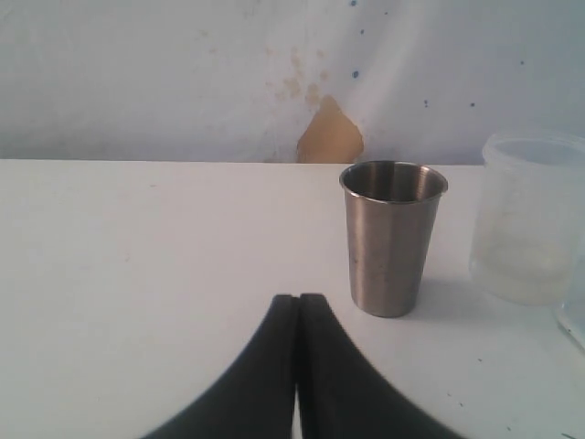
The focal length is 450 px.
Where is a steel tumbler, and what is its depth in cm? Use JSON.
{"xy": [392, 238], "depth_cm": 35.0}
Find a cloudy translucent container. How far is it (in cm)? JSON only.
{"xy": [535, 220], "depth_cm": 37.3}
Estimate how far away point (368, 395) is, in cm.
7.1
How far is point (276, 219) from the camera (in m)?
0.564
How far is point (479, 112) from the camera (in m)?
0.710
